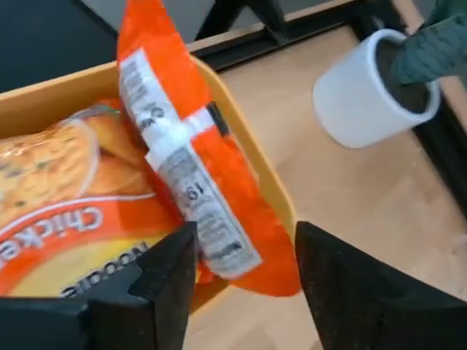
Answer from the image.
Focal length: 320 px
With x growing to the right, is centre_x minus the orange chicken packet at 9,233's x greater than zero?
yes
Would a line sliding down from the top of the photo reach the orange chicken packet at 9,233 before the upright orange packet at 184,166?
no
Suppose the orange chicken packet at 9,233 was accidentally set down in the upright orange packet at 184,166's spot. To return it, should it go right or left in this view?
left
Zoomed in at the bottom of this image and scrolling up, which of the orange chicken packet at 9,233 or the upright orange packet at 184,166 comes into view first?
the orange chicken packet
